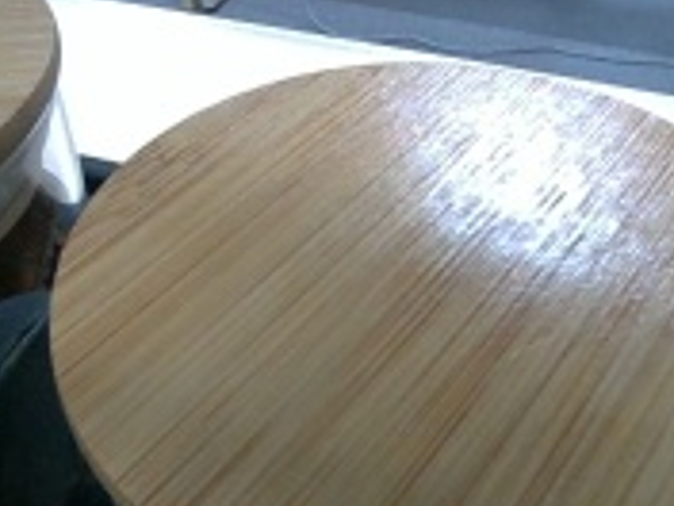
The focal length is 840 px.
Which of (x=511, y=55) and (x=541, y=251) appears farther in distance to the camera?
(x=511, y=55)

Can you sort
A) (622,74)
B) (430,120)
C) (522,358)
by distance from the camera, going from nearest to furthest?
(522,358), (430,120), (622,74)

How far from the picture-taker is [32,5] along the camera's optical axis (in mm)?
102

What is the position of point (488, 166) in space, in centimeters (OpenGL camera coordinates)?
(1.3, 0.7, -7.3)

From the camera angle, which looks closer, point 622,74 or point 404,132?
point 404,132

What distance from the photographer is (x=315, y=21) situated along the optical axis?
1.678 meters

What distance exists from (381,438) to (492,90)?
41 mm

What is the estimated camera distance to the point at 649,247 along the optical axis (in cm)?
6.6

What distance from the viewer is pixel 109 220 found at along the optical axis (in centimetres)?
6.7

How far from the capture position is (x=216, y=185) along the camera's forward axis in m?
0.071

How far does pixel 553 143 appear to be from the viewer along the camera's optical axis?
0.248 feet

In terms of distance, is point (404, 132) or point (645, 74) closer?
point (404, 132)

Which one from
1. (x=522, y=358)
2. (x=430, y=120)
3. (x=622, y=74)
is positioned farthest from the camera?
(x=622, y=74)

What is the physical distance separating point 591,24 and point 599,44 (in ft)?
0.254

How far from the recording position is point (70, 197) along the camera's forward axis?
104mm

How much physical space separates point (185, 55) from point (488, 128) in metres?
0.234

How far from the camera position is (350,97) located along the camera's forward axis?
81mm

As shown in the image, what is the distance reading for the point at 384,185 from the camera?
2.79 inches

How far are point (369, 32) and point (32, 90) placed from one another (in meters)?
1.618

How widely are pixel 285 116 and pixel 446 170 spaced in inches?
0.64

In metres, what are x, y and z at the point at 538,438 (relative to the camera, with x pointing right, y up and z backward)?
(0.013, -0.012, -0.054)

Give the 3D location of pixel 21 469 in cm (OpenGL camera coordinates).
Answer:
(-2.9, -2.0, -7.4)

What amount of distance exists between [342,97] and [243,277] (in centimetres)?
2.6
